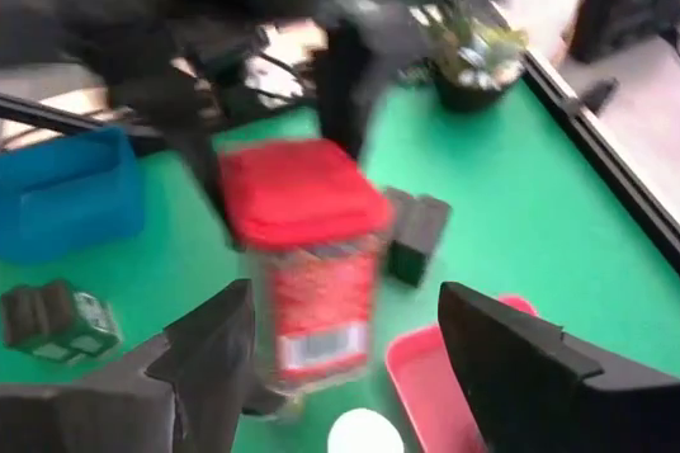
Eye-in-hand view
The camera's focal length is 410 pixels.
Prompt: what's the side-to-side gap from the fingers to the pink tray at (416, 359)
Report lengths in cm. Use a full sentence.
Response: Centering the tool tip on the pink tray at (416, 359) calls for a sideways translation of 8.8 centimeters right.

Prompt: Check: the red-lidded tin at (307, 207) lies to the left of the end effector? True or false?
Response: true

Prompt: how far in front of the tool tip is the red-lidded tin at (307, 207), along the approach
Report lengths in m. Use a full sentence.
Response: The forward distance from the fingertips along the gripper's pointing direction to the red-lidded tin at (307, 207) is 0.027 meters.

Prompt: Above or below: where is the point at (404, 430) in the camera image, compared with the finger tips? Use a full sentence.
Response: In the camera image, the point at (404, 430) is below the finger tips.

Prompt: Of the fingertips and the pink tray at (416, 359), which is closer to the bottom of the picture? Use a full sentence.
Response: The pink tray at (416, 359) is closer to the bottom edge than the fingertips.

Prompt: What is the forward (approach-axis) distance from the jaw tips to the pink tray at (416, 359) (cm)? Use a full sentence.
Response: The axial distance from the jaws to the pink tray at (416, 359) is 22.0 centimeters.

